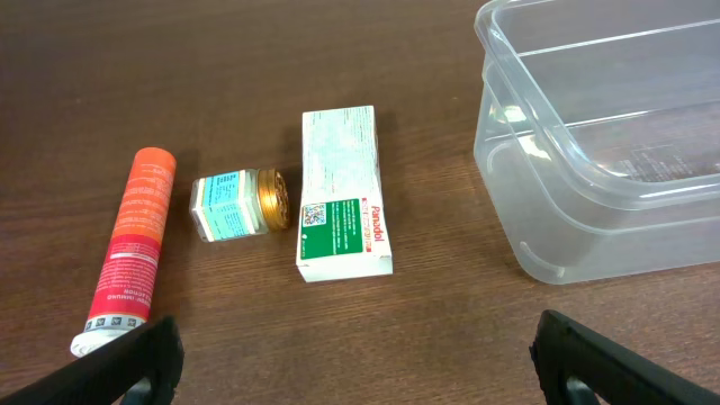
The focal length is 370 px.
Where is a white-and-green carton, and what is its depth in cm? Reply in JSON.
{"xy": [341, 194], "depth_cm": 21.5}
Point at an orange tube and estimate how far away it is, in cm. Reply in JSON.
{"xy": [128, 253], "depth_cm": 20.9}
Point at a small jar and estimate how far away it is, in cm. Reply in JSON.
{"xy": [235, 205], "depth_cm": 21.2}
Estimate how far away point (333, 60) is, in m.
0.344
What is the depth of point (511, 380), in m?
0.177
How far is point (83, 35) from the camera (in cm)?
41.8
